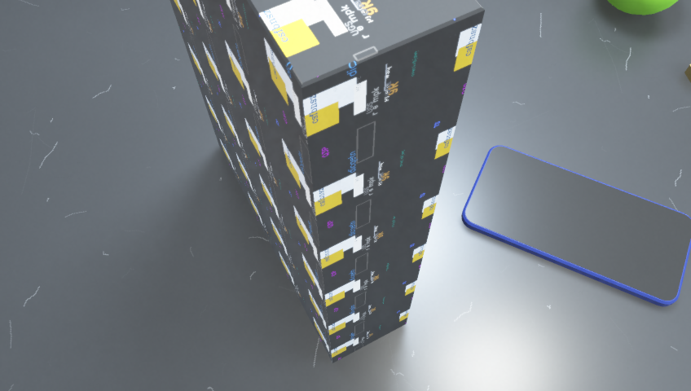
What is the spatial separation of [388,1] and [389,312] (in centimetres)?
24.8

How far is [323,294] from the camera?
31.3 centimetres

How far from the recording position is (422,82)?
0.634 feet

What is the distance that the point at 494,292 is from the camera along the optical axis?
1.477 ft

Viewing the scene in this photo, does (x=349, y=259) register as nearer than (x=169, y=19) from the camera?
Yes

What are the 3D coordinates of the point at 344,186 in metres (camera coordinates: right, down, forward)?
(0.000, -0.003, 0.224)

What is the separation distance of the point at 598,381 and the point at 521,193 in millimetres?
141

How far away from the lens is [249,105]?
26.3cm

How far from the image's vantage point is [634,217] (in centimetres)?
46.8

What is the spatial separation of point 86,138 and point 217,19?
0.316 m

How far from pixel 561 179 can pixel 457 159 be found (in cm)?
7.9

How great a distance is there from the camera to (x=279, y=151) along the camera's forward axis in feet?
0.803

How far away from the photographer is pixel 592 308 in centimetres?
44.4

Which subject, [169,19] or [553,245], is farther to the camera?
[169,19]

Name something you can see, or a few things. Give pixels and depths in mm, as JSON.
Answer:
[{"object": "box", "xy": [337, 138], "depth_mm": 195}]

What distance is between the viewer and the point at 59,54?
55.6 centimetres

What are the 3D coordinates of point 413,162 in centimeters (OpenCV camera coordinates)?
(2.5, -1.2, 23.6)
